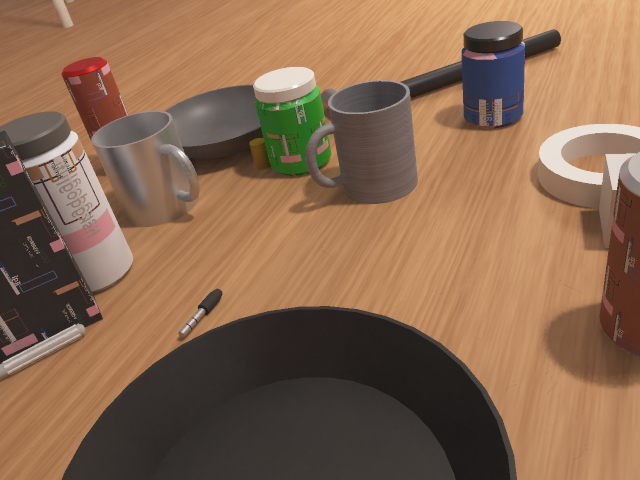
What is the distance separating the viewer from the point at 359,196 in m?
0.57

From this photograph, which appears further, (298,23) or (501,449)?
(298,23)

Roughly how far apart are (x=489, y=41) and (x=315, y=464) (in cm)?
45.4

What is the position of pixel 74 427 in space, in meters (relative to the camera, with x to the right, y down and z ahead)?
(-0.171, 0.131, 0.405)

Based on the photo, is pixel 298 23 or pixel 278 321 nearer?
pixel 278 321

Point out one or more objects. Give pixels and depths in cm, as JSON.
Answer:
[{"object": "mug", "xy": [369, 142], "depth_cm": 52.9}, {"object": "jar", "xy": [290, 118], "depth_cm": 59.7}]

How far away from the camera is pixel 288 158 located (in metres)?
0.62

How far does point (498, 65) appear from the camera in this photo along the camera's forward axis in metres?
0.60

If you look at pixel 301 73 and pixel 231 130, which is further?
pixel 231 130

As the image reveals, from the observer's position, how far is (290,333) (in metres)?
0.40

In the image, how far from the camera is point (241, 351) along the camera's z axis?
1.301ft

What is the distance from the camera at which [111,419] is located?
35.1 cm

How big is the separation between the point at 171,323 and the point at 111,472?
154mm

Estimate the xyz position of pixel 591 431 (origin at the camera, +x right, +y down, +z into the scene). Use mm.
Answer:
(156, 110, 333)

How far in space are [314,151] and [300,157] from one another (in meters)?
0.09

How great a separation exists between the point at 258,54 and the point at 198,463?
820 millimetres

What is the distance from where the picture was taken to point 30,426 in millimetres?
413

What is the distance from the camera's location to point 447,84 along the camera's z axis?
29.89 inches
